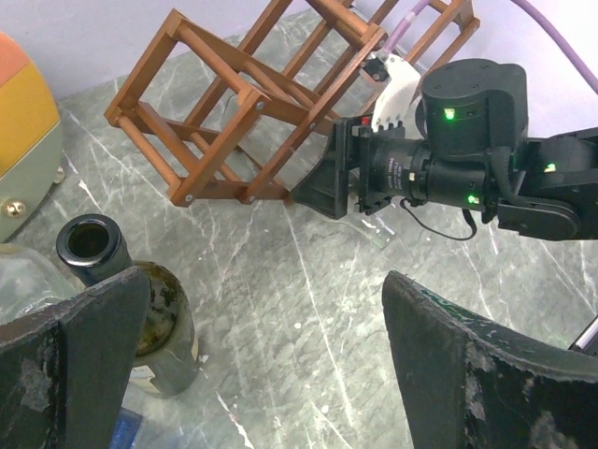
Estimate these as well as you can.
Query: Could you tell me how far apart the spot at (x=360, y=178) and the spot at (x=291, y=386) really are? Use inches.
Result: 9.3in
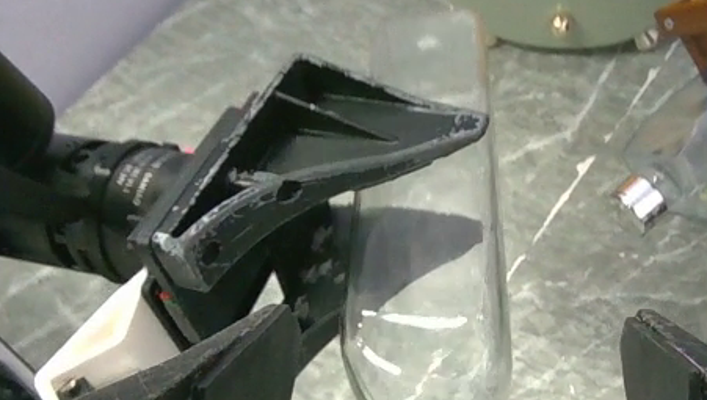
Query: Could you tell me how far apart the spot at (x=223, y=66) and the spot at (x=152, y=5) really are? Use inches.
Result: 5.4in
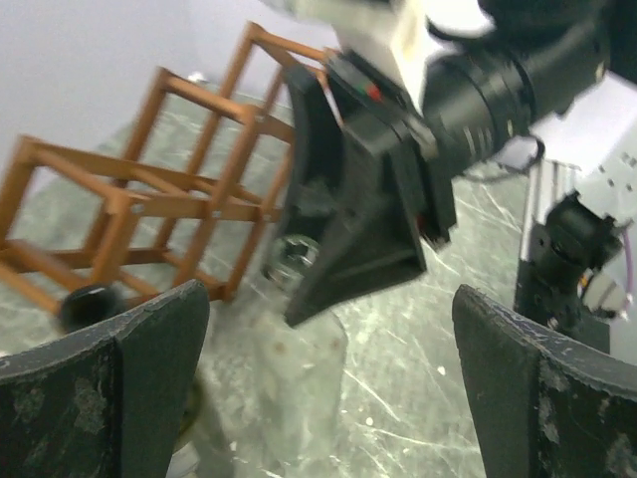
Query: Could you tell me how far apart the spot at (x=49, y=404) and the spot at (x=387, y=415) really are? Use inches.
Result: 17.2in
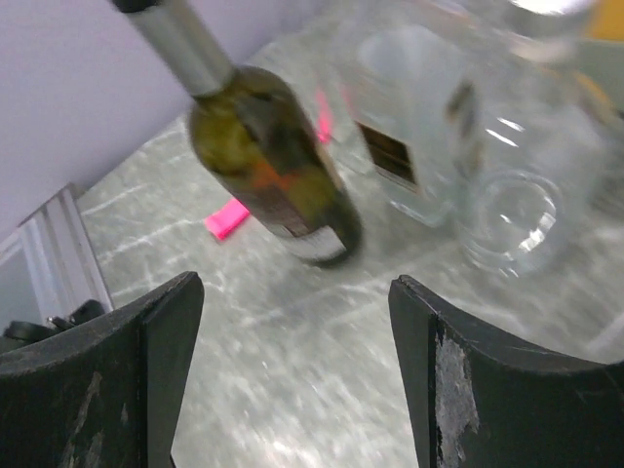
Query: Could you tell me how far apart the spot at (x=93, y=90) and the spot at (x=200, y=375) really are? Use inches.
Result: 14.4in
